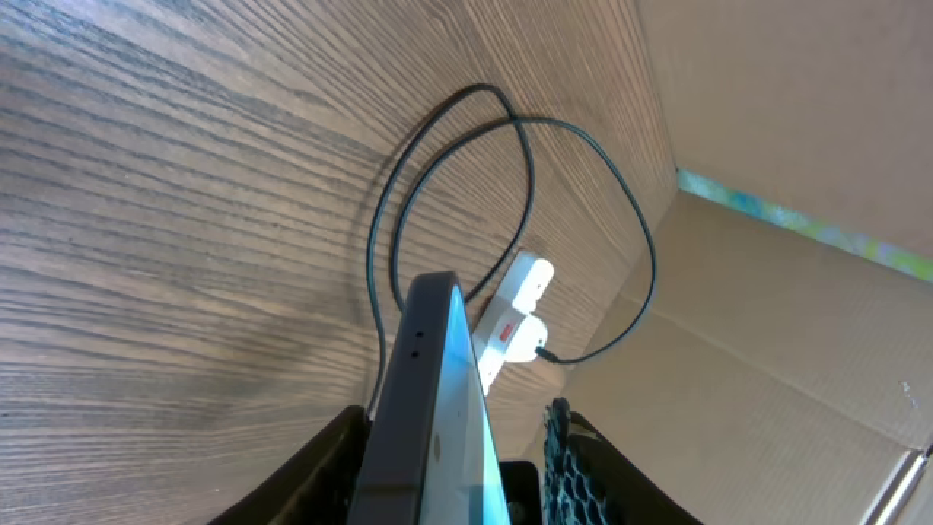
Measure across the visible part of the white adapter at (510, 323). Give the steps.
True size ≈ 6.9 cm
Opposite edges: (486, 310), (544, 343)
Size in pixels = √((544 - 486)² + (343 - 310)²) = 67 px
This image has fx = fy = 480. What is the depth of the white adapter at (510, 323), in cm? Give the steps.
Depth = focal length · true size / size in pixels = 480 · 6.9 / 67 = 49.4 cm
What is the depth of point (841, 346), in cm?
66.7
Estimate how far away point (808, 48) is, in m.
0.399
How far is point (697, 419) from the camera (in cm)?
72.8
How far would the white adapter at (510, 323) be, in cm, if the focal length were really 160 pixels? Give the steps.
Depth = focal length · true size / size in pixels = 160 · 6.9 / 67 = 16.5 cm
